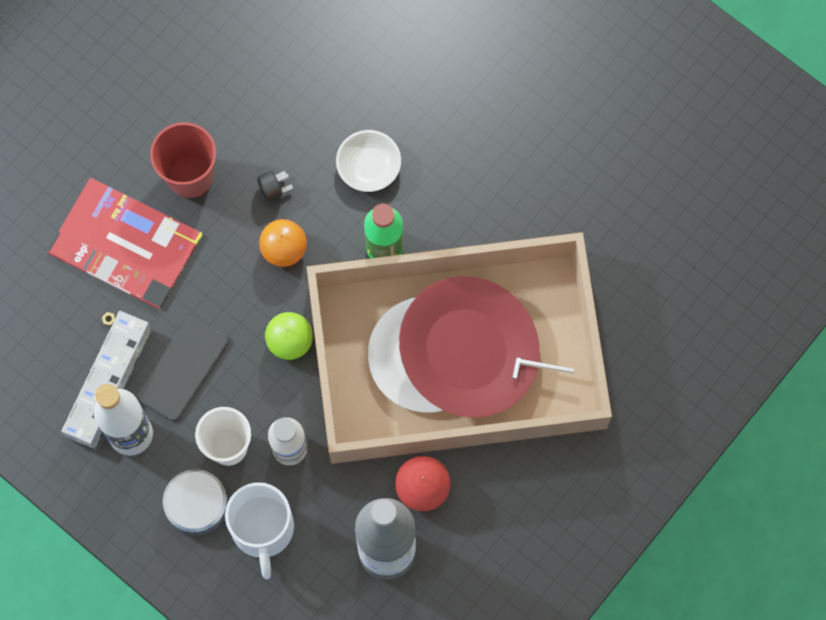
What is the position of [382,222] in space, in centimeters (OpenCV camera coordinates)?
(-4.1, -11.7, 282.7)

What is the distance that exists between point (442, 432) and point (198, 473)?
0.334 metres

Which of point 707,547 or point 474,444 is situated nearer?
point 474,444

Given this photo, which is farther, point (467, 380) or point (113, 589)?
point (113, 589)

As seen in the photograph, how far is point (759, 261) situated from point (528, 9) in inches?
19.52

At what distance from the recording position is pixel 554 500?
2870mm

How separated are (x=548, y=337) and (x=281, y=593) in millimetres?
507

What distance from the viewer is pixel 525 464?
113.54 inches

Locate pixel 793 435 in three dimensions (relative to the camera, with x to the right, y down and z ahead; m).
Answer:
(0.665, 0.219, 3.691)

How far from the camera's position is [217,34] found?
3.056m

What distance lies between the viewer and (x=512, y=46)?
3049 millimetres

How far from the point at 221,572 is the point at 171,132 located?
1.996 feet

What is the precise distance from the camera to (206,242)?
297.1 cm

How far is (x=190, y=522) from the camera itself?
282.8cm

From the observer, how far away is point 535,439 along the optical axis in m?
2.893

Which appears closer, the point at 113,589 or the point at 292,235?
the point at 292,235

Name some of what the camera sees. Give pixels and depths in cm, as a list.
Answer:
- plug [273, 185]: 295.0 cm
- bowl [368, 160]: 299.9 cm

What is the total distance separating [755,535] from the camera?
3.644 m
